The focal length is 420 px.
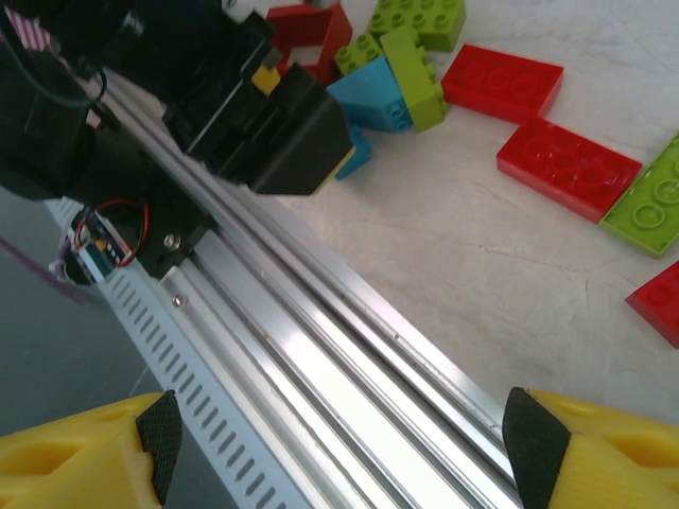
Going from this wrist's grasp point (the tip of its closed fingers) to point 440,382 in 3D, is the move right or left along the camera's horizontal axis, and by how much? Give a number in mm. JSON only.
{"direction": "right", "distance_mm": 59}

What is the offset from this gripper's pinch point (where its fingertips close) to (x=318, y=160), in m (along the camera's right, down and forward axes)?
(-0.010, -0.084, 0.119)

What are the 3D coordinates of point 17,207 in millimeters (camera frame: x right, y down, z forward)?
(-352, -54, 458)

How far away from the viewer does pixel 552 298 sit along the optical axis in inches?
8.92

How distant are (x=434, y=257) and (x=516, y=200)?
58mm

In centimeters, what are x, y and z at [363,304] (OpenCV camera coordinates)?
(1.8, 3.2, 27.0)

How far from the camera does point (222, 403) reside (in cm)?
28.9

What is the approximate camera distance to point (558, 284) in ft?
0.74

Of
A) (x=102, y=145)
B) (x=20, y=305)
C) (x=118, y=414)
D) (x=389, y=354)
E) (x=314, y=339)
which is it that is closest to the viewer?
(x=118, y=414)

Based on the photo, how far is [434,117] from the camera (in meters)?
0.27

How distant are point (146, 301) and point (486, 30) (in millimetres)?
330

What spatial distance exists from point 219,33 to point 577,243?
0.691 ft

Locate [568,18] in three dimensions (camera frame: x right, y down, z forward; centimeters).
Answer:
(15.1, -15.3, 26.6)

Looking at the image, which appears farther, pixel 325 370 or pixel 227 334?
pixel 227 334

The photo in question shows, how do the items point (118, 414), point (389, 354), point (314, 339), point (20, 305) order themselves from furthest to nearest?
point (20, 305), point (314, 339), point (389, 354), point (118, 414)

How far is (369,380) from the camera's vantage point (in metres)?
0.26

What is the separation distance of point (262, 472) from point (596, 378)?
7.96 inches

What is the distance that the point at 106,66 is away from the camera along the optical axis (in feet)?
0.55

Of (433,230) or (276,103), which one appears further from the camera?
(433,230)

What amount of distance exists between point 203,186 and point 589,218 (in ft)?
0.94

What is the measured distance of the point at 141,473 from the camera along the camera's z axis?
0.249 ft

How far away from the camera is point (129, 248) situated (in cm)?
35.7

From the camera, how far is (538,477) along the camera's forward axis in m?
0.08

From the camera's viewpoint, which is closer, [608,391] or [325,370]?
[608,391]

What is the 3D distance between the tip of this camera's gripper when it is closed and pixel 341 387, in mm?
174

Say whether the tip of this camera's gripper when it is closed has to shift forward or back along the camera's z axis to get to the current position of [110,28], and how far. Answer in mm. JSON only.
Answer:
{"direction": "forward", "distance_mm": 61}

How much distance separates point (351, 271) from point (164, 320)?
160 millimetres
